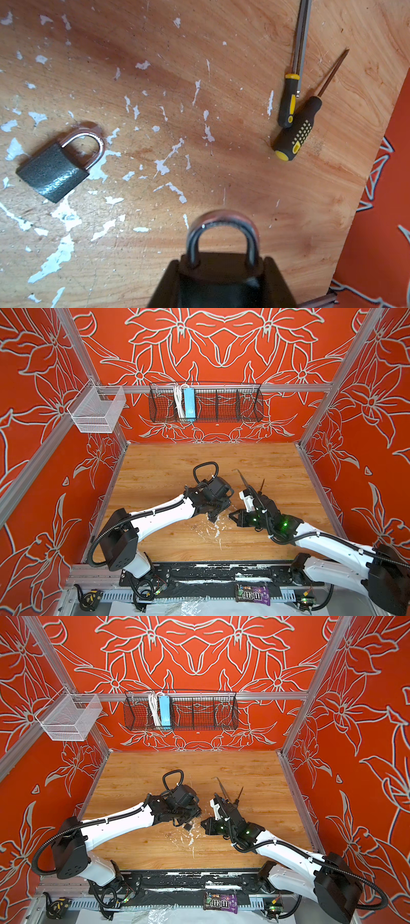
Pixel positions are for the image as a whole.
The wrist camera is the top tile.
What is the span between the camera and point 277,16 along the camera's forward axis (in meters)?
0.24

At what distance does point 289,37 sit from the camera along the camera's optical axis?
259 mm

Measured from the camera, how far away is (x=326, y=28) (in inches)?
11.41

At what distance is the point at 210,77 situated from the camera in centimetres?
22.0

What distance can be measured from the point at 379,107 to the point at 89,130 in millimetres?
513

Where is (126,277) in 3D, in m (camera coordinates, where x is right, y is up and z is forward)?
(-0.074, -0.108, 0.233)

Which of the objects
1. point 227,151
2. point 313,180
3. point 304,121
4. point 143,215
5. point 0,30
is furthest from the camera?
point 313,180

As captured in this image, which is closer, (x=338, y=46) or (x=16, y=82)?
(x=16, y=82)

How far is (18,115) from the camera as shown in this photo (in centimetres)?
15.5

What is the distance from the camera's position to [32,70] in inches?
5.99

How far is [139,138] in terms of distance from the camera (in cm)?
20.1

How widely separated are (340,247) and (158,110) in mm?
510

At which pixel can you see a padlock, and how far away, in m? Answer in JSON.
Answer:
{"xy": [219, 297], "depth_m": 0.083}

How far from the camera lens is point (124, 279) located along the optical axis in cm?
23.3

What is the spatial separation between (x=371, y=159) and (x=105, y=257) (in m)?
0.53

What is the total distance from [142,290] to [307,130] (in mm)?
250

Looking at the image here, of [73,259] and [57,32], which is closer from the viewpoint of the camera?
[57,32]

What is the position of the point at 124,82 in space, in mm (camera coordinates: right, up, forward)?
(-62, 53, 182)
